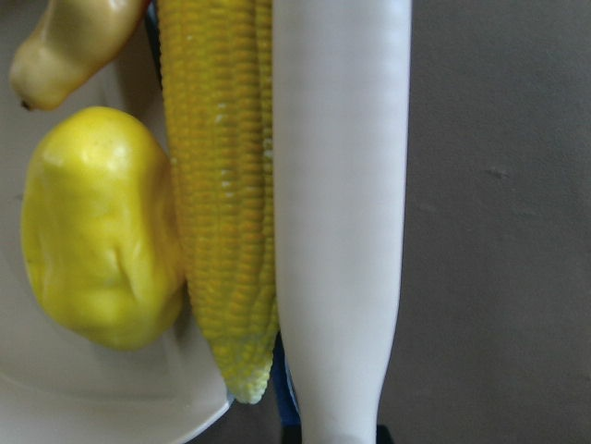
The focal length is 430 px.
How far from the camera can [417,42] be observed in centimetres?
17.9

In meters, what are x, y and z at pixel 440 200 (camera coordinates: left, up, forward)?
(-0.062, 0.009, 0.184)

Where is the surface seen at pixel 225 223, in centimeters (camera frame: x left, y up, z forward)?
(2.1, -0.1, 12.6)

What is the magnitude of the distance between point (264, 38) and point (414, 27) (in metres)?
0.094

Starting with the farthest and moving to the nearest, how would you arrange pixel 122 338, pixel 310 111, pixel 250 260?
pixel 122 338 > pixel 250 260 > pixel 310 111

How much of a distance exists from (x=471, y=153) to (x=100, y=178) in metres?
0.144

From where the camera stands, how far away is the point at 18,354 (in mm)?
228

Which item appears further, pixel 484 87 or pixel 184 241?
pixel 484 87

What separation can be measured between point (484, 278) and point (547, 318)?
30 mm

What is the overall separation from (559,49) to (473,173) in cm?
5.8

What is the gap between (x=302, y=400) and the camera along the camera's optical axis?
10.9 centimetres

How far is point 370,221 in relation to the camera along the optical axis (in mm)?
99

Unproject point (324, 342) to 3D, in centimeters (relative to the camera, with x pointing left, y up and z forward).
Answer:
(-0.7, -2.9, 10.3)

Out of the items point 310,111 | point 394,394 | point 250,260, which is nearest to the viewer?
point 310,111

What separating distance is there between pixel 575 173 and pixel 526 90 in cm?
3.9

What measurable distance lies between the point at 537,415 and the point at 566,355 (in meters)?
0.030

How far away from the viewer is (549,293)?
0.179 meters

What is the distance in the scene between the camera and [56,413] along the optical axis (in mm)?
218

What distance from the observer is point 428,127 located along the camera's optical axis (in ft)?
0.597

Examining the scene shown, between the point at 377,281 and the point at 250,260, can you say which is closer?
the point at 377,281

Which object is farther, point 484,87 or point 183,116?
point 484,87

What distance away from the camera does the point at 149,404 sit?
214 mm

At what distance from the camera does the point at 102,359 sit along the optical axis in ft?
0.714
